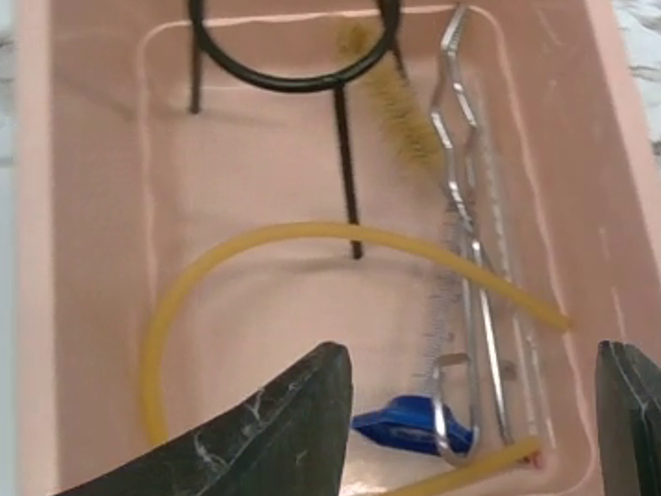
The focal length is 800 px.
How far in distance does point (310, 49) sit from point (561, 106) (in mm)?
151

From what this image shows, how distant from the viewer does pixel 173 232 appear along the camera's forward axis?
1.359 ft

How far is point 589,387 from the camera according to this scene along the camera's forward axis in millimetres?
337

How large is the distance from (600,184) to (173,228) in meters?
0.211

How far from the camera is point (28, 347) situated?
261mm

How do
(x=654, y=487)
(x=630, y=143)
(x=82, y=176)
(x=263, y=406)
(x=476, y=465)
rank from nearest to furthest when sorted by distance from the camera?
(x=654, y=487)
(x=263, y=406)
(x=630, y=143)
(x=82, y=176)
(x=476, y=465)

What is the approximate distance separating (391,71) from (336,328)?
0.435 ft

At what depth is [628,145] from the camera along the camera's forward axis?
10.91 inches

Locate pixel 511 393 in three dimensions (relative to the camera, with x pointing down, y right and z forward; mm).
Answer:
(70, 87, 376)

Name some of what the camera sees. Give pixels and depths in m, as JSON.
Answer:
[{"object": "small brush", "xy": [402, 119], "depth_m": 0.404}, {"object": "tan rubber tube", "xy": [284, 232], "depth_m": 0.371}]

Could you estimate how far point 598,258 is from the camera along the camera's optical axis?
0.314 meters

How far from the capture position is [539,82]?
1.205ft

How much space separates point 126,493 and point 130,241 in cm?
28.0

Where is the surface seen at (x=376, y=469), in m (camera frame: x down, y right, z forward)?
(0.103, 0.022, 0.376)

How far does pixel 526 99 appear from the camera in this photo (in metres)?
0.391

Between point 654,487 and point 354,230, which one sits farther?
point 354,230

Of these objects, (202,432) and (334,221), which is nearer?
(202,432)

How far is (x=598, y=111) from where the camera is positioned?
0.299 m
